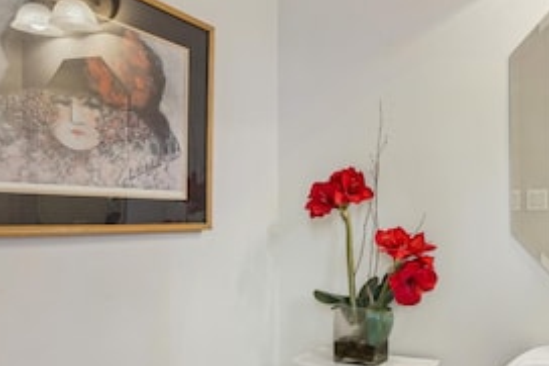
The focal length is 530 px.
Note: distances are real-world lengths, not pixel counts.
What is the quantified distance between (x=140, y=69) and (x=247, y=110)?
46cm

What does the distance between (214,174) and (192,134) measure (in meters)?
0.15

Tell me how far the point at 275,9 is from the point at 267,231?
0.82 metres

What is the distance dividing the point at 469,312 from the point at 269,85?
1067 millimetres

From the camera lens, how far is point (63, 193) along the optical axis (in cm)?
133

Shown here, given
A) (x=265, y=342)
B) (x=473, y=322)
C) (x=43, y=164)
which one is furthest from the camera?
(x=265, y=342)

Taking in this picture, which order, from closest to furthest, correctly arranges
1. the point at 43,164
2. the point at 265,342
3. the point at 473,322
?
1. the point at 43,164
2. the point at 473,322
3. the point at 265,342

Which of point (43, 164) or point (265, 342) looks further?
point (265, 342)

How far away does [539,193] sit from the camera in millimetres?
1473

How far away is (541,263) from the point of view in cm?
144

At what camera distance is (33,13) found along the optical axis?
4.26 feet

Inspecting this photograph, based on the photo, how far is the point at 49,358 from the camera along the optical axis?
4.22ft

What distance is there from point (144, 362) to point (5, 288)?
42 cm

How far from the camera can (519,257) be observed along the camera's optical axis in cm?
149

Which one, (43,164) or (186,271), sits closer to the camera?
(43,164)

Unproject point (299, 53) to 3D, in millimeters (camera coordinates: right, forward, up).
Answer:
(114, 2008, 461)

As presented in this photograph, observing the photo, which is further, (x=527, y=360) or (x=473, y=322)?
(x=473, y=322)

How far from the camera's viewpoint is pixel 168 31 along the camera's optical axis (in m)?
1.61

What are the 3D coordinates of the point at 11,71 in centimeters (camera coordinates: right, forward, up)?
(-51, 125, 21)

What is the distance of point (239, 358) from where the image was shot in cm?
177

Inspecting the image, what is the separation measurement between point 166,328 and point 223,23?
0.96 metres

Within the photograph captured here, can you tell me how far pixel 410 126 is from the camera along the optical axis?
1729mm

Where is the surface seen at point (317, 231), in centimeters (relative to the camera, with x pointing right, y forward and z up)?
(17, 189, -18)
